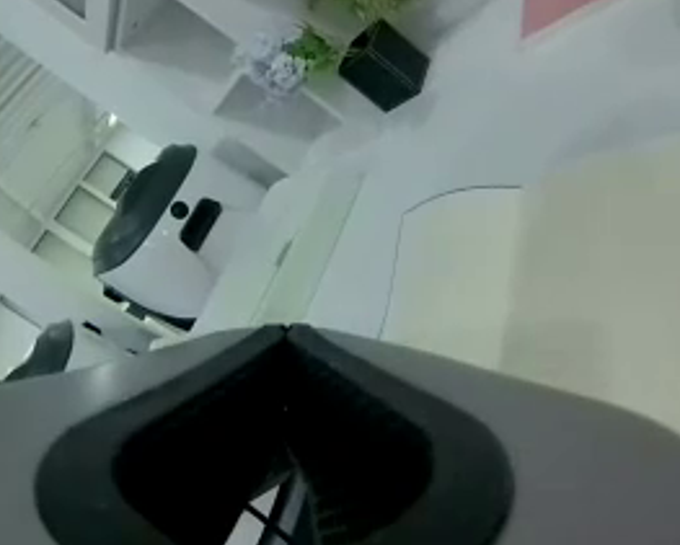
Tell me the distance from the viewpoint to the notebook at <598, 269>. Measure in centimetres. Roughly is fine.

25 cm

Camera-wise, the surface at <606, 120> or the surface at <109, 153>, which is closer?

the surface at <606, 120>

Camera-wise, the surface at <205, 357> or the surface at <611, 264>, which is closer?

the surface at <205, 357>

